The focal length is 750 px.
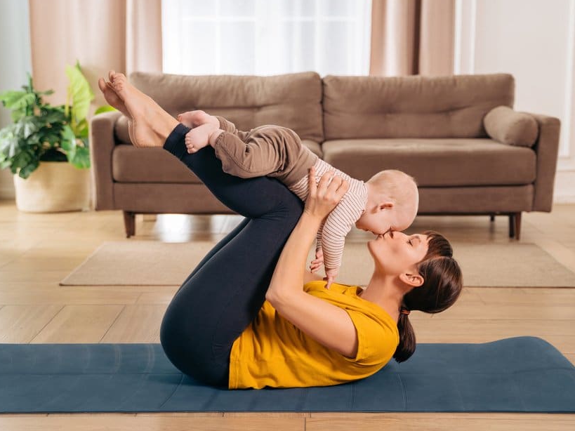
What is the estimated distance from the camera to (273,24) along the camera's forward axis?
5232 mm

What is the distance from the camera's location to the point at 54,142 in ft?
15.4

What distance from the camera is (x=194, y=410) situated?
70.4 inches

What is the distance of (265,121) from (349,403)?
9.00 feet

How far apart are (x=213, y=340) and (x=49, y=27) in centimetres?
386

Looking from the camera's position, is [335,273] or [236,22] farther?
[236,22]

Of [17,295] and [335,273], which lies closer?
[335,273]

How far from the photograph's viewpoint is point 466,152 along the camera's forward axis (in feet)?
12.6

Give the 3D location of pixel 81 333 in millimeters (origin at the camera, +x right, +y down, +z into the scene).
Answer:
(-670, 382, 2441)

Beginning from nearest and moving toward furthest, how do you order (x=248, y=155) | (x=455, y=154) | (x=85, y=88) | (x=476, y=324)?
(x=248, y=155), (x=476, y=324), (x=455, y=154), (x=85, y=88)

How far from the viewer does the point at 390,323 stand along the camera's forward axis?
182cm

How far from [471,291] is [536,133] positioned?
1.28m

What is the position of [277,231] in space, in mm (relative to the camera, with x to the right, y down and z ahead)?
(-23, 39, 1791)

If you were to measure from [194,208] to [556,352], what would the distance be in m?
2.25

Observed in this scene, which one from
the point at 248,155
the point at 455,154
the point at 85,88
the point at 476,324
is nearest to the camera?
the point at 248,155

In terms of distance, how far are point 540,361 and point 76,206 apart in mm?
3542

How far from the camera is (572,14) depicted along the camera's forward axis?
16.6ft

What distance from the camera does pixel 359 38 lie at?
17.2 ft

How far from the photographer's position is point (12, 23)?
204 inches

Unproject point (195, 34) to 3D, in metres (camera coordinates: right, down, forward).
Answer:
(-0.64, -1.26, 5.24)

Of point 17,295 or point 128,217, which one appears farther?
point 128,217

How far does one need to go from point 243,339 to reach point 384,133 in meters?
2.80

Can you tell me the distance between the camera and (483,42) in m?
5.13
